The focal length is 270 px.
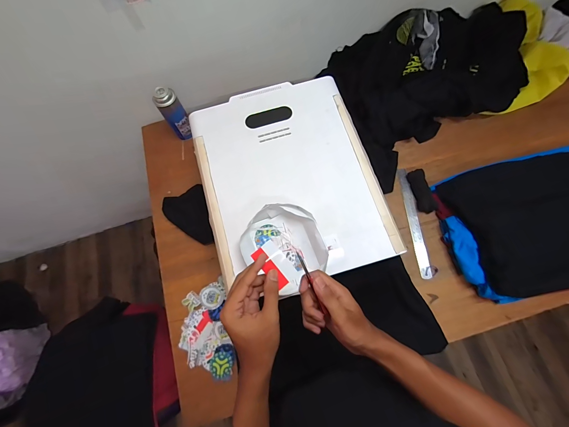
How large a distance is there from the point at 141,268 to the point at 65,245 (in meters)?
0.497

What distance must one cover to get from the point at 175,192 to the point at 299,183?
1.371ft

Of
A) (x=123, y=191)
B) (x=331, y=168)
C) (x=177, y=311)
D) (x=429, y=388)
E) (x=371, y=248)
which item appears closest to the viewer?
(x=429, y=388)

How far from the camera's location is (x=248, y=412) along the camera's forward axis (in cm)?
33.5

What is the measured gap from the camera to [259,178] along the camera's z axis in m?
0.649

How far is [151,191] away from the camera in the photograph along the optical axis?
2.721 ft

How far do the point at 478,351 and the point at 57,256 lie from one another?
7.960 ft

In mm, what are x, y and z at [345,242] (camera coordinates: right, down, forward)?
(134, 63, 587)

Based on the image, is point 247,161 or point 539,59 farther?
point 539,59

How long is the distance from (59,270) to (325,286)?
187.2 centimetres

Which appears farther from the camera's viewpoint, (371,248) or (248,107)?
(248,107)

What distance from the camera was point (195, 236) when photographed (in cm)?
77.1

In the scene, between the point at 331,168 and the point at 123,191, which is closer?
the point at 331,168

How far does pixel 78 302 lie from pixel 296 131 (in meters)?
1.642

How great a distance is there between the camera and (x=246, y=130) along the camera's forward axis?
0.683 meters

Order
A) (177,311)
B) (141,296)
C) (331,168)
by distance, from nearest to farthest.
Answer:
(331,168), (177,311), (141,296)

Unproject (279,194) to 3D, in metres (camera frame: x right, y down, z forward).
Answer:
(-0.012, -0.045, 0.634)

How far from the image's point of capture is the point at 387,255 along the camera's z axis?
57.7cm

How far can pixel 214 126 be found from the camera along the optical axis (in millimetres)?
689

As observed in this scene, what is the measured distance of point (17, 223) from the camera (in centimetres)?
148.8

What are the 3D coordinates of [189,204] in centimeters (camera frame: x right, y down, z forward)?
(-27.9, -2.6, 78.9)

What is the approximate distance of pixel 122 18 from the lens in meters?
0.641

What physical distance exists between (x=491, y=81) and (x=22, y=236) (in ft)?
7.569
